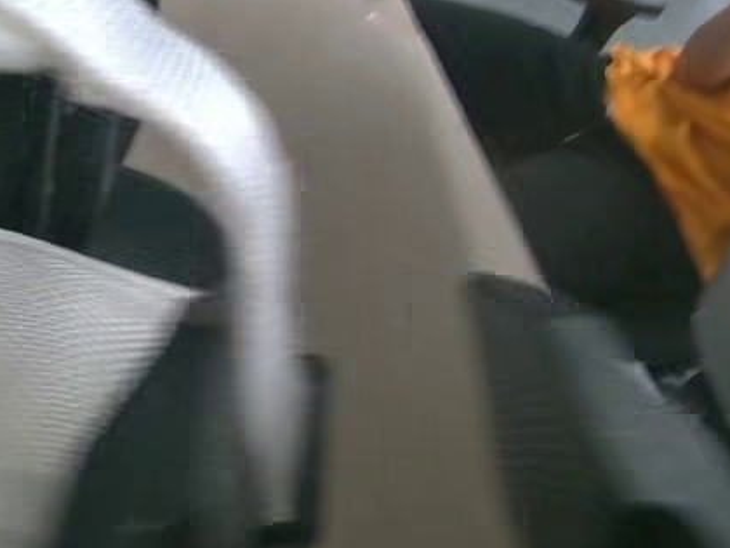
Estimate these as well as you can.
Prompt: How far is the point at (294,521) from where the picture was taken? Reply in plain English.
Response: Looking through the camera, the point at (294,521) is about 8.5 centimeters away.

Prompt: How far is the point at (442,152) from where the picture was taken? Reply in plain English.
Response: Looking through the camera, the point at (442,152) is about 24.8 centimeters away.

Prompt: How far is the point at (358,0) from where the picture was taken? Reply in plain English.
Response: Looking through the camera, the point at (358,0) is about 29.1 centimeters away.

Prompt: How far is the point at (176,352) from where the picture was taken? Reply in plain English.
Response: Looking through the camera, the point at (176,352) is about 7.2 centimeters away.

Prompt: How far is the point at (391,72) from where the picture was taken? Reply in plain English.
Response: Looking through the camera, the point at (391,72) is about 26.7 centimeters away.

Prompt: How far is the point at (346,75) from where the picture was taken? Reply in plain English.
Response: Looking through the camera, the point at (346,75) is about 25.1 centimeters away.

